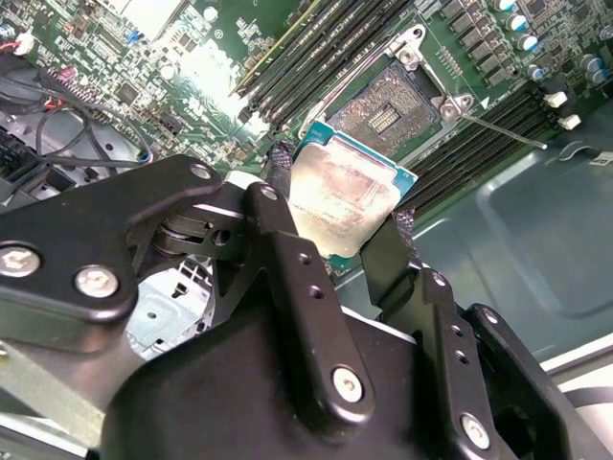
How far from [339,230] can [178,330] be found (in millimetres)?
168

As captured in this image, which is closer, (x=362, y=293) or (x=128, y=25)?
(x=128, y=25)

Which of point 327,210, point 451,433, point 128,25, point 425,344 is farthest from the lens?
point 128,25

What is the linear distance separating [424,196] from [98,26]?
0.810ft

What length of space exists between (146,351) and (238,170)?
0.152 m

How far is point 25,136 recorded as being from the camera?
0.258m

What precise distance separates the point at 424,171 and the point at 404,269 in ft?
0.547

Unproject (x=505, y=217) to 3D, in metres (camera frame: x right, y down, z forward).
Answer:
(0.134, -0.007, 0.253)

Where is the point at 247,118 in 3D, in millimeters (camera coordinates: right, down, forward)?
(-38, -73, 254)

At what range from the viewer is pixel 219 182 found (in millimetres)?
107

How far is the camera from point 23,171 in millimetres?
218

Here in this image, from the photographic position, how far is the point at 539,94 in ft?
0.766

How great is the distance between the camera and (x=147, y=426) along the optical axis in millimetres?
50

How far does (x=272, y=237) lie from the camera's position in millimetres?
89

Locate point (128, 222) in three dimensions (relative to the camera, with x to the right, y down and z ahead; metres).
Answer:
(-0.035, -0.001, 0.076)

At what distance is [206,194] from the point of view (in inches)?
3.97

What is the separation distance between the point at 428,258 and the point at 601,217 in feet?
0.349

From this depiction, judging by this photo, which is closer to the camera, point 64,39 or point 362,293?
point 64,39

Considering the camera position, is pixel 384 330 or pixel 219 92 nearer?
pixel 384 330

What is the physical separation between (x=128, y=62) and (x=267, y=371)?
244 mm

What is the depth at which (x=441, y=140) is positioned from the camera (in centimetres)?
26.4

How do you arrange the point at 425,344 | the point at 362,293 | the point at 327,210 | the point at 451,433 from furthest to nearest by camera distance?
the point at 362,293, the point at 327,210, the point at 425,344, the point at 451,433

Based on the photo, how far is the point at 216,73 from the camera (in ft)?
0.802
